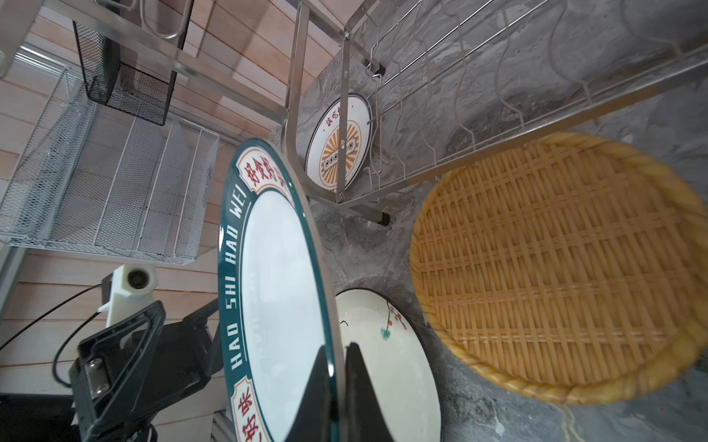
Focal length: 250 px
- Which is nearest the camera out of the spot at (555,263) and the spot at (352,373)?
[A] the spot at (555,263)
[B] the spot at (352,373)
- [B]
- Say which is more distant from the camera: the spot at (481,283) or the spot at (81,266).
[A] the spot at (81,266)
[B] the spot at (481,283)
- [A]
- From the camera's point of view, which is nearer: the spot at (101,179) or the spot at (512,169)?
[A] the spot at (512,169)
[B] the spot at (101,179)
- [A]
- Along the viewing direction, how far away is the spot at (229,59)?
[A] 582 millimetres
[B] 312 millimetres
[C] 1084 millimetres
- [A]
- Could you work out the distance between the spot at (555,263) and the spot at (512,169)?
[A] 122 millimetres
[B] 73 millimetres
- [B]
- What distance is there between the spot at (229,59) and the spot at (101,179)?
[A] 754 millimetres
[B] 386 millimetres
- [B]
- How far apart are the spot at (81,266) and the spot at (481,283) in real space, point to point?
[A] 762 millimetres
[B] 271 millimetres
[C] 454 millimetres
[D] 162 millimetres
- [A]
